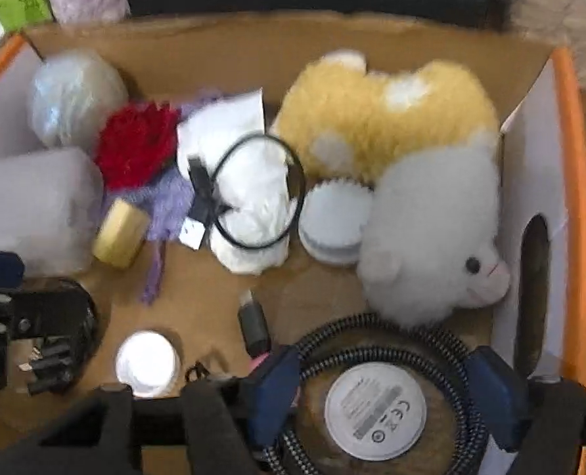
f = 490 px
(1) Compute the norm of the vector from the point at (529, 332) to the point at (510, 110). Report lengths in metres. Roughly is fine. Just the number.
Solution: 0.11
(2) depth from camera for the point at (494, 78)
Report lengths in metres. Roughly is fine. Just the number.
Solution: 0.20
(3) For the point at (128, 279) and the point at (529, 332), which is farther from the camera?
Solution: point at (128, 279)
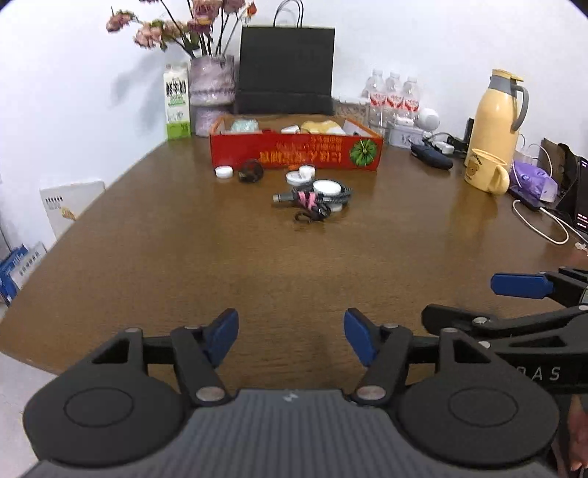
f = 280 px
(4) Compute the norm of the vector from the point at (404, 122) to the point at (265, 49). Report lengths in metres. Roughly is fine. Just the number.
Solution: 0.43
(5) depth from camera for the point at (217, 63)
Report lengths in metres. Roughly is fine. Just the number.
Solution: 0.58
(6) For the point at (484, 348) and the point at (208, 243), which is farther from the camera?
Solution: point at (208, 243)
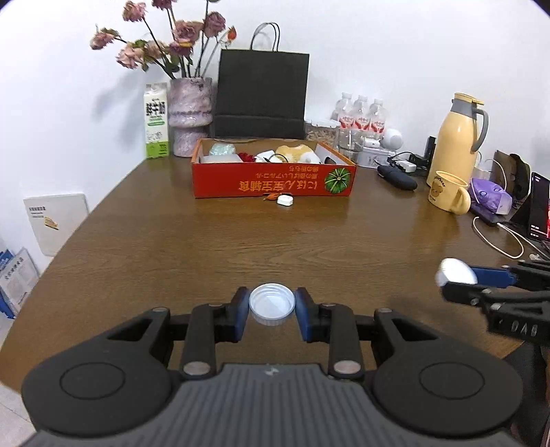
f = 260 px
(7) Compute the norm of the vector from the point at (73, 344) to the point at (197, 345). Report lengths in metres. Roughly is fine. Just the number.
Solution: 0.23
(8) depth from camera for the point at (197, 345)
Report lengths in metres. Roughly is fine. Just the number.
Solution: 0.07
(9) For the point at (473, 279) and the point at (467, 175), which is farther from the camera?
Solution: point at (467, 175)
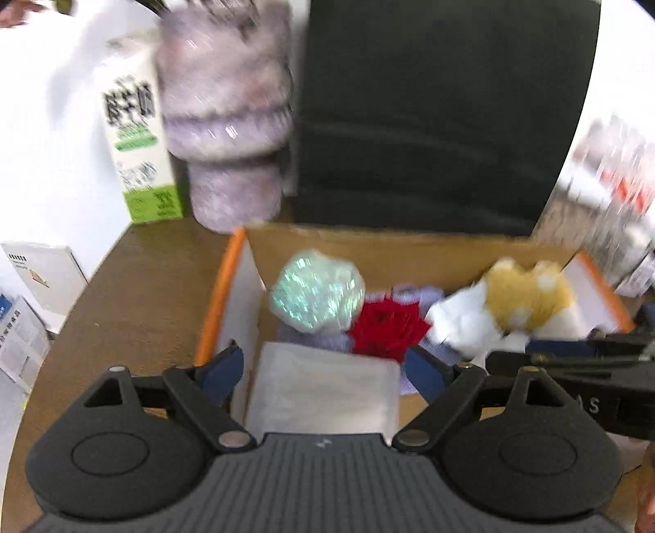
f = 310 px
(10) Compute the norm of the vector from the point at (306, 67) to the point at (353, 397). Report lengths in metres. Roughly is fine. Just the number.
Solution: 0.24
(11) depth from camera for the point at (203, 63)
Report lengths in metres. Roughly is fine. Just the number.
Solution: 0.19
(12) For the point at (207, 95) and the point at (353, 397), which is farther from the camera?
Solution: point at (207, 95)
